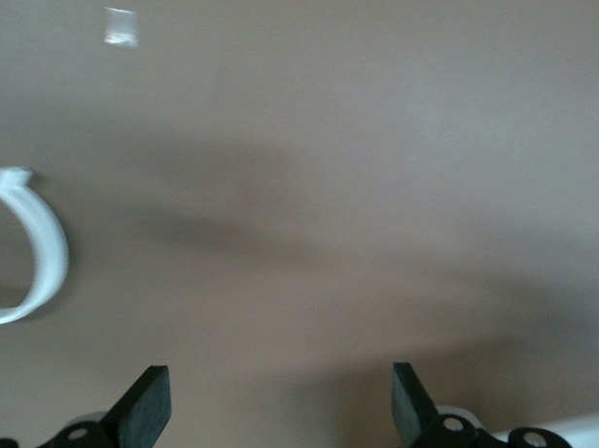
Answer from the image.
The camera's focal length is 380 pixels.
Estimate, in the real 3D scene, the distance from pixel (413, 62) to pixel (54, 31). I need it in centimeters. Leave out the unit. 32.0
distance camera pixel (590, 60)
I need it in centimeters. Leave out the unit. 33.2
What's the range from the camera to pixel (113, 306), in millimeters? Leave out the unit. 411
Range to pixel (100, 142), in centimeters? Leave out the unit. 36.4
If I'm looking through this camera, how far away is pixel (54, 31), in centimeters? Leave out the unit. 33.8
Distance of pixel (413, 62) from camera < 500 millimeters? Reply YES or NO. YES
